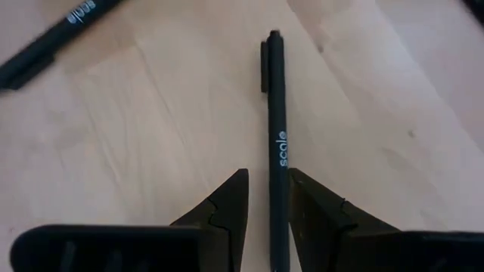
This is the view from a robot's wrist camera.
gripper tip distance to the black pen @ column 23, row 67 (millimetres) = 155
